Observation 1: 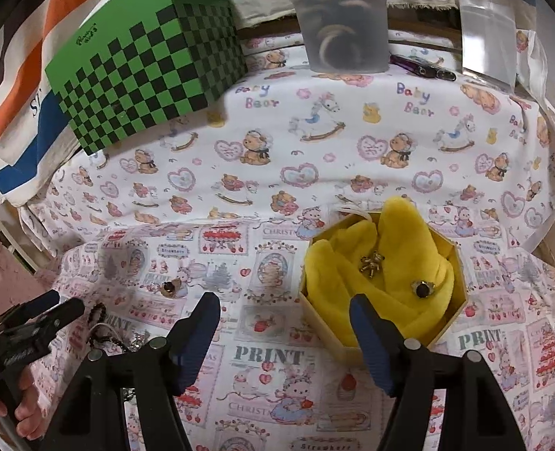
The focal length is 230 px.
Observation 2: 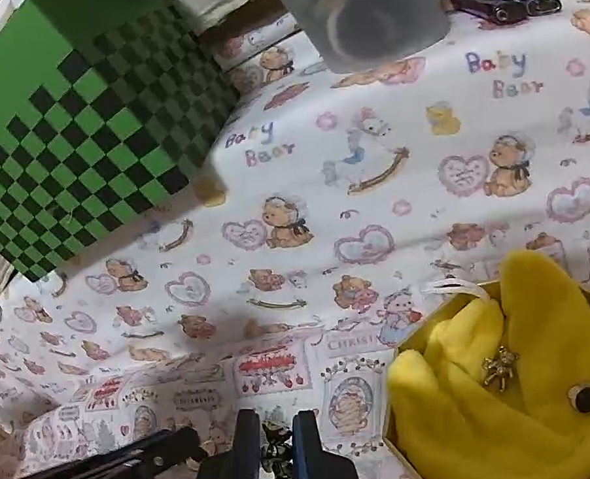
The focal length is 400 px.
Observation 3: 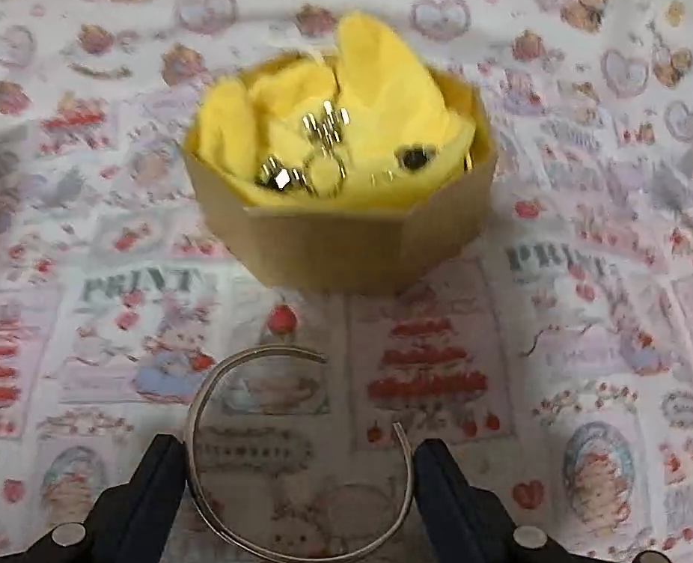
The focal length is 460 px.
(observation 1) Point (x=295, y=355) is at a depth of 152 mm.
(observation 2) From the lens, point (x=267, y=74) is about 289 mm away.
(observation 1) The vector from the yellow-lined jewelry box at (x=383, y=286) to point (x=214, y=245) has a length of 166 mm.
